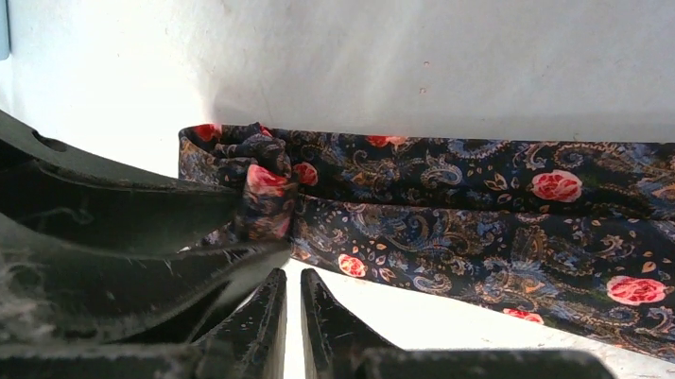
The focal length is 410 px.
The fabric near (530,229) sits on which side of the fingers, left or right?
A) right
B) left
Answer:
A
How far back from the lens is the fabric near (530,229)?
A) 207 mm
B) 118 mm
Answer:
B
